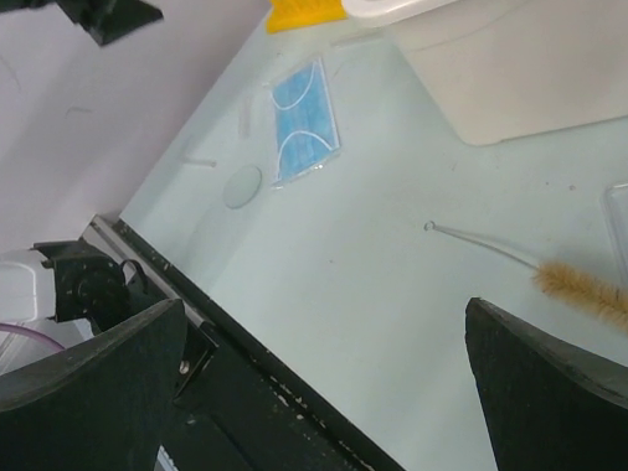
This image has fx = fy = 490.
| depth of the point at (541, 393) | 0.095 m |
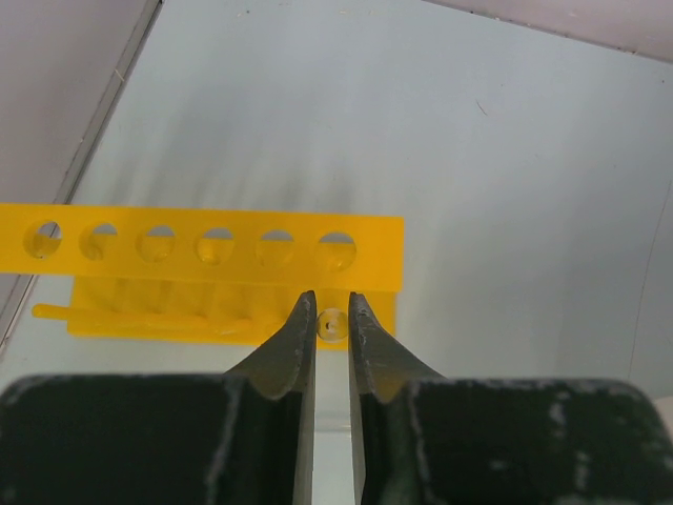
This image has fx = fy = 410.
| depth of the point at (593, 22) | 0.311 m |
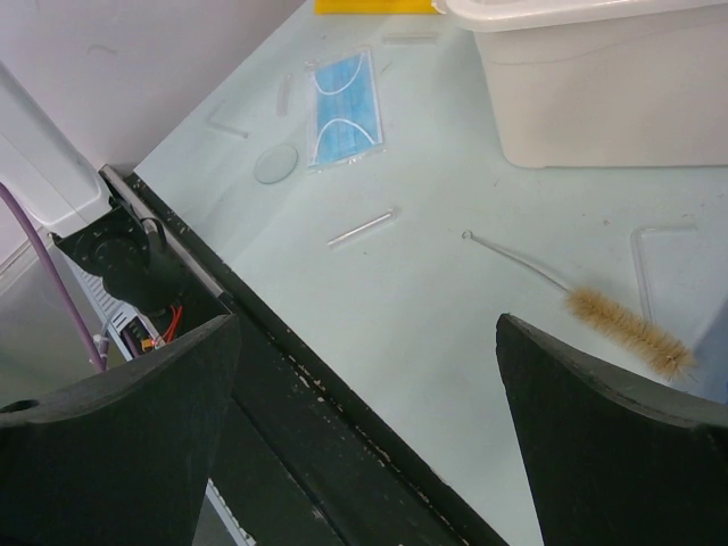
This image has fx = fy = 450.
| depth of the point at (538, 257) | 0.380 m |
